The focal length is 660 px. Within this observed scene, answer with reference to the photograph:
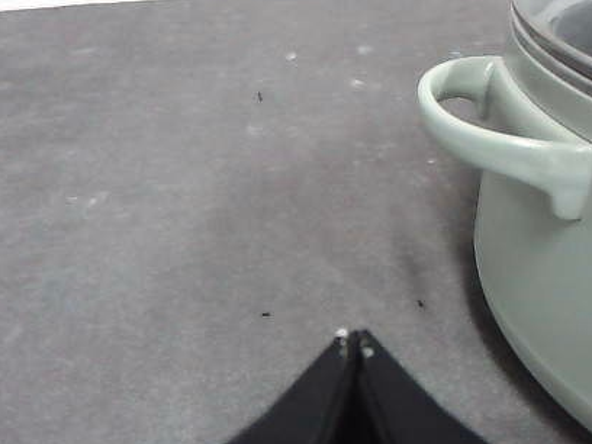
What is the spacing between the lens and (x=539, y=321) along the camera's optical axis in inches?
8.76

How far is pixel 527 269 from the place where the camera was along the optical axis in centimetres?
22.1

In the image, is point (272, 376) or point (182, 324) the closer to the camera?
point (272, 376)

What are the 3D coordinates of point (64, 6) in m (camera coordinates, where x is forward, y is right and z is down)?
(0.720, -0.241, -0.227)

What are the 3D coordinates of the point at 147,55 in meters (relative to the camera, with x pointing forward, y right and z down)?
(0.591, -0.129, -0.145)

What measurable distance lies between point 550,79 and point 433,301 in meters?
0.142

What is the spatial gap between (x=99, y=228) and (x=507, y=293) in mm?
234

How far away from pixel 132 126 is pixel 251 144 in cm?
9.2

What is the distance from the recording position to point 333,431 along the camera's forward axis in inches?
3.82

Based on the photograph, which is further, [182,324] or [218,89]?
[218,89]

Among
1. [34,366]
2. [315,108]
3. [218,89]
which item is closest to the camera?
[34,366]

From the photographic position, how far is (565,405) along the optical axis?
229 millimetres

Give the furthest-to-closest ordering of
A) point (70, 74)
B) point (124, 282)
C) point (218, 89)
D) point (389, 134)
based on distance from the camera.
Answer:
point (70, 74) > point (218, 89) > point (389, 134) > point (124, 282)

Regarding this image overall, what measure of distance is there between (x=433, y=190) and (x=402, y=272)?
7.7 centimetres

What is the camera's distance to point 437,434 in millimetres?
88

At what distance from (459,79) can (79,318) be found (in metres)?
0.206

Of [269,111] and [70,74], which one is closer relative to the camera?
[269,111]

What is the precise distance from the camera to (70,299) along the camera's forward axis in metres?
0.330

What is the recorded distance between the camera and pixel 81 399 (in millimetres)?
278

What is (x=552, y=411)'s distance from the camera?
0.251m

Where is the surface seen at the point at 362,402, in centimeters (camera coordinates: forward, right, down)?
(10.7, 1.1, 2.9)

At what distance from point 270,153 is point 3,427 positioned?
22.7 centimetres

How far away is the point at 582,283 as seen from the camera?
7.77 inches
